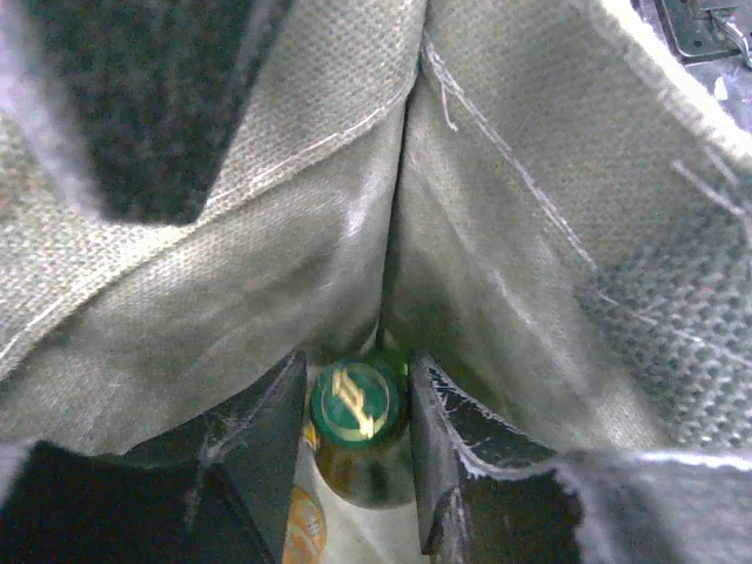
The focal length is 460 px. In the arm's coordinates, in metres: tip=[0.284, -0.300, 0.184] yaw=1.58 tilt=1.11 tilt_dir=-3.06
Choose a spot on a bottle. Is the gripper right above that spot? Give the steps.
Bottle: at (358, 440)
Where the gripper would land: (356, 362)
Gap right in the picture ≈ 0.003 m
Gap up in the picture ≈ -0.023 m
Picture right, in the arm's axes = (cos(yaw), sin(yaw)) = (cos(1.58), sin(1.58)) = (-0.009, 1.000)
Picture up, in the arm's axes = (-sin(yaw), cos(yaw)) = (-1.000, -0.009)
Move = gap right * picture right + gap up * picture up = 0.003 * (-0.009, 1.000) + (-0.023) * (-1.000, -0.009) = (0.023, 0.003) m
Target = tip + move = (0.284, -0.300) + (0.023, 0.003) = (0.307, -0.297) m
Length of the move = sqrt(0.023^2 + 0.003^2) = 0.023 m
Lined up (within 0.02 m)? 0.023 >= 0.02, so no
